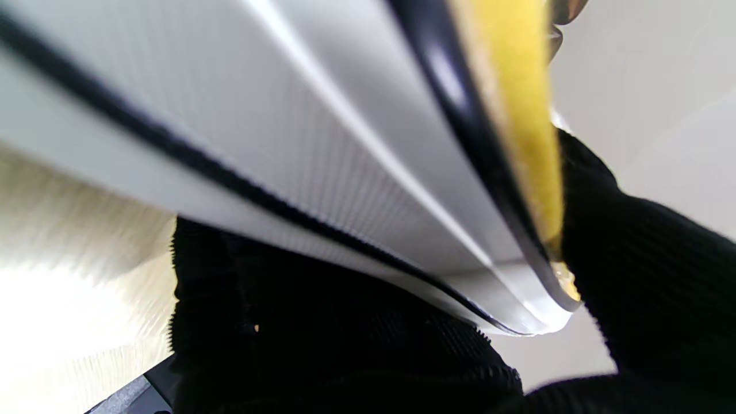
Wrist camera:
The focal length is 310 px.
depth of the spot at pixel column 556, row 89 0.271 m
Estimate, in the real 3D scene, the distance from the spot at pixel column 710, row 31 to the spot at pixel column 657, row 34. 0.030 m
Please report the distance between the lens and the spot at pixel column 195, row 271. 0.089 m
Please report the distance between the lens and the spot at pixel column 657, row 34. 0.228 m
